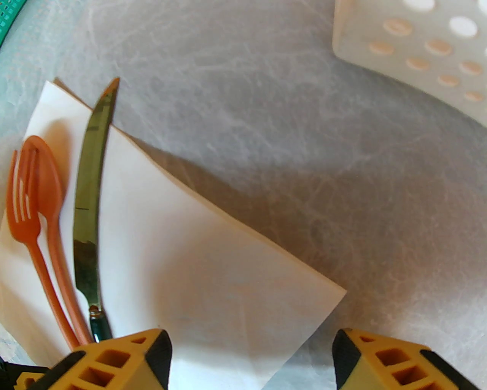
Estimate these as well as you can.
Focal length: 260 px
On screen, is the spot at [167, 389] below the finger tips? Yes
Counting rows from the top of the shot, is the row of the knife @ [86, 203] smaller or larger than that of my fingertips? Smaller
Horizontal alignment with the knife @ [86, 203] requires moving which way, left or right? Left
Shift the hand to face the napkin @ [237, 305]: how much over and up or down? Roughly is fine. Left by 6 mm, up by 5 mm
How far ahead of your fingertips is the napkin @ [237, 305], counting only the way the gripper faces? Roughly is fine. About 13 mm
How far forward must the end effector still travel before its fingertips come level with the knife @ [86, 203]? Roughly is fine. About 33 mm
